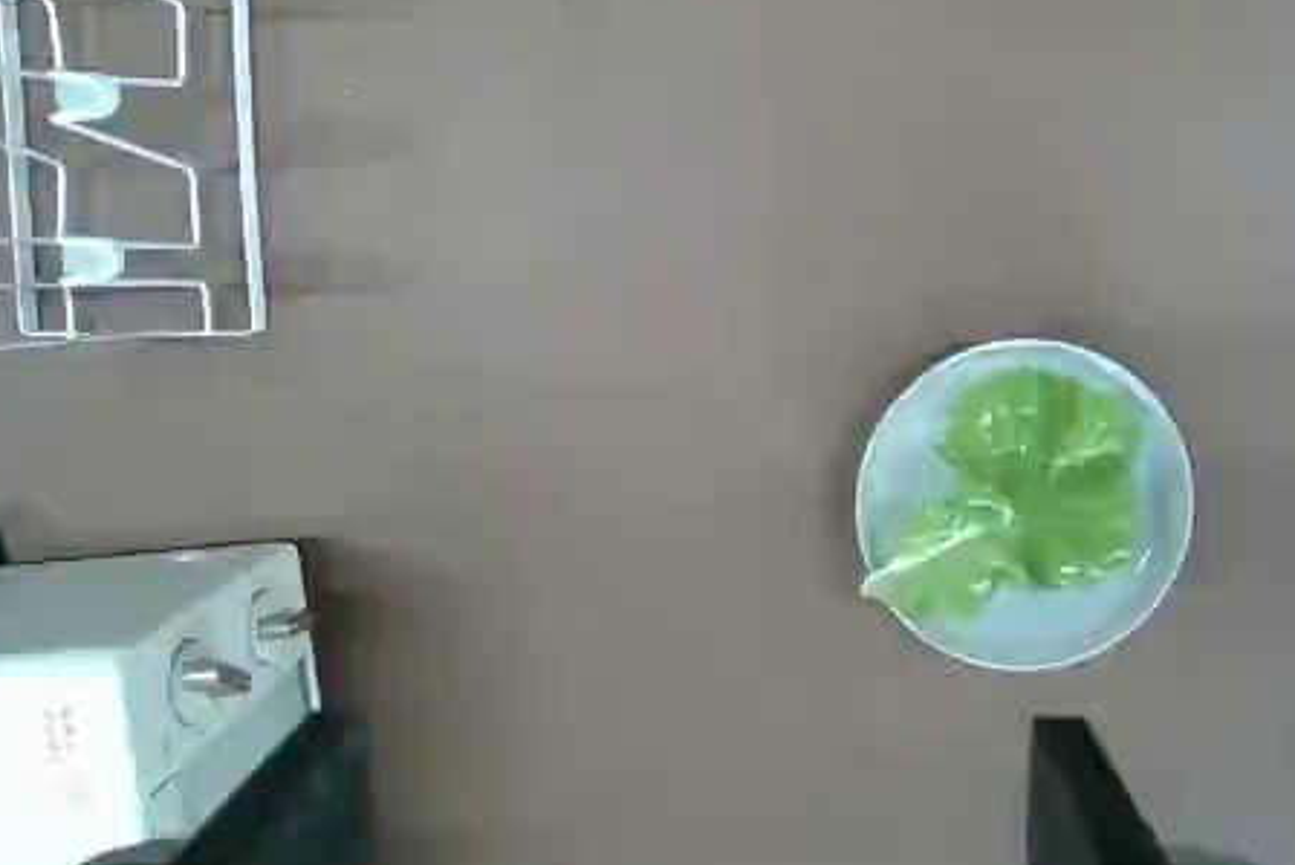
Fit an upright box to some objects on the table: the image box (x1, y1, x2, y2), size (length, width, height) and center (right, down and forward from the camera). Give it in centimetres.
white plate: [856, 338, 1194, 671]; [18.4, 18.1, 1.8]; [20.9, 4.2, 60.9] cm

